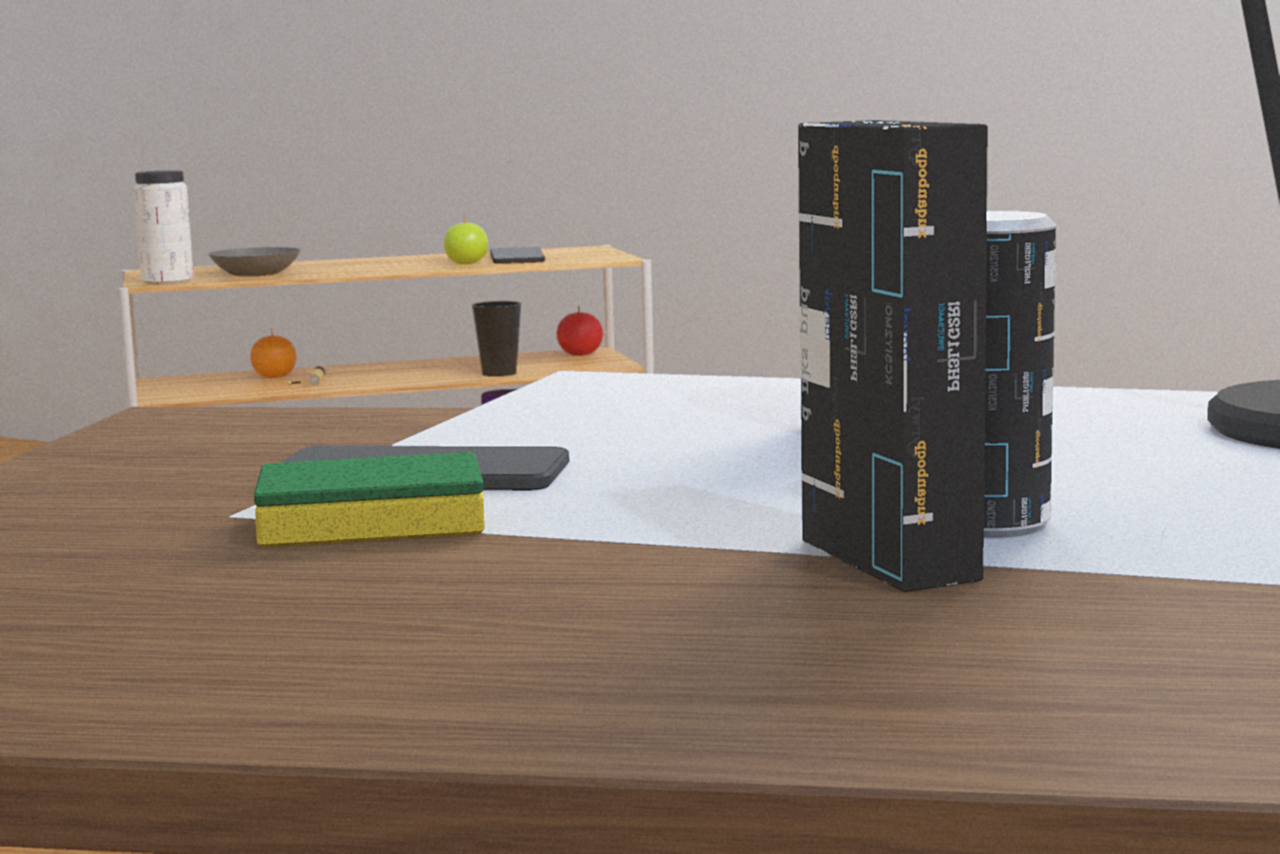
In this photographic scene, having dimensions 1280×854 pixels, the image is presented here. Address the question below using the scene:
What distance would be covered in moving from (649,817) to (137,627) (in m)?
0.25

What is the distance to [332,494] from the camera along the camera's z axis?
0.79 m

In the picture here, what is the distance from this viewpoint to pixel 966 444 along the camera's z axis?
69.7cm

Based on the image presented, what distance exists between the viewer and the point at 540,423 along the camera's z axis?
3.447ft

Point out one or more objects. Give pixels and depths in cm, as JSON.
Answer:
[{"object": "box", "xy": [894, 346], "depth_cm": 68.6}]

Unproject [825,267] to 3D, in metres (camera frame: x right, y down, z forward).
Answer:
(0.074, -0.064, 0.732)

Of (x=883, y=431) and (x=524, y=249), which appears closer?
(x=883, y=431)

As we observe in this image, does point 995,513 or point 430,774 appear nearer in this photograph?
point 430,774

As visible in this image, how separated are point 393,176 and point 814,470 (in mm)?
4011

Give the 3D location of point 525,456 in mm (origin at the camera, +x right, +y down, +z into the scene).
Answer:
(-58, 15, 923)

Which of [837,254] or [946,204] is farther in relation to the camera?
[837,254]

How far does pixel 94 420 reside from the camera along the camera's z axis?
537.4 centimetres

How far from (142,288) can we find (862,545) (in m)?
1.86

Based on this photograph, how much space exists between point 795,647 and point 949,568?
3.74 inches

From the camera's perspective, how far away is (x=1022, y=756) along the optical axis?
0.53m

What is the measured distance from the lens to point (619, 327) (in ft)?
14.40

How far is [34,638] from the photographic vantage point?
2.207 ft

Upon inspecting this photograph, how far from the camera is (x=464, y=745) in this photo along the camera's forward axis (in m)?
0.56
